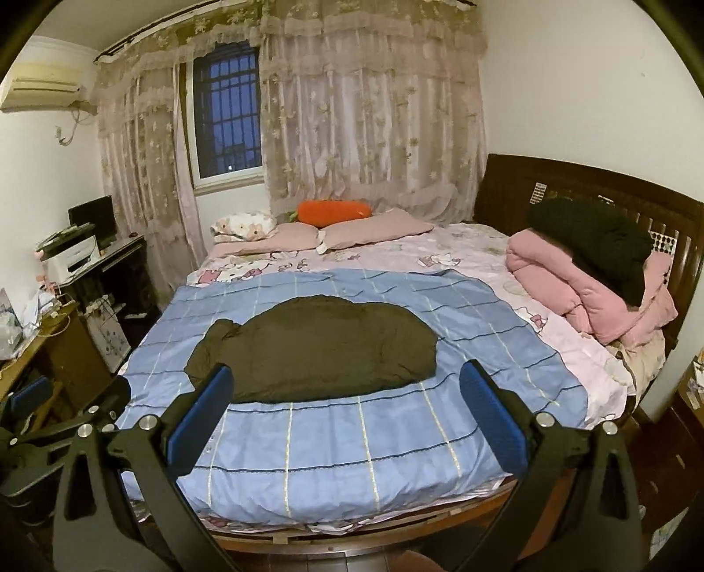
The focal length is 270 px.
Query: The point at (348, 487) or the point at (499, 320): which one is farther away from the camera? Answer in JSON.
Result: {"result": "point at (499, 320)"}
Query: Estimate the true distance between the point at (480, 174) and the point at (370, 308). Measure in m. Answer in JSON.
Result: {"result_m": 1.75}
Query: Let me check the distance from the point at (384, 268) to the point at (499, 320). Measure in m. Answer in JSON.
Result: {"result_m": 0.59}
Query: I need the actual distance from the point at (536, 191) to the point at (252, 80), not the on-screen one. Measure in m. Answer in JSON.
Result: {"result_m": 2.09}
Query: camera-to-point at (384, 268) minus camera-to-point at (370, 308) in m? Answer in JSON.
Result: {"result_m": 0.48}
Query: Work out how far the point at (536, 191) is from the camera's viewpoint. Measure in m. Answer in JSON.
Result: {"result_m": 1.32}
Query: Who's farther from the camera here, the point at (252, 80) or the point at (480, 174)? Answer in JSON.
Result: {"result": "point at (480, 174)"}
